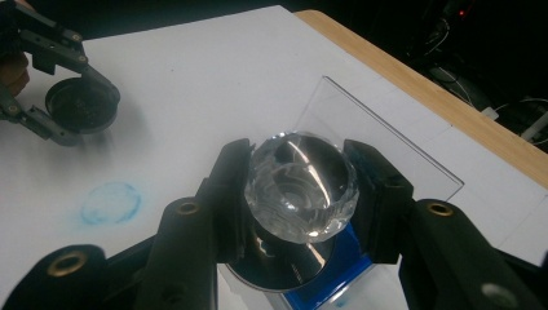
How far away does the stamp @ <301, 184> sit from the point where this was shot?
8.8 centimeters or so.
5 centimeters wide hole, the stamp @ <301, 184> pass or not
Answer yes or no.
yes
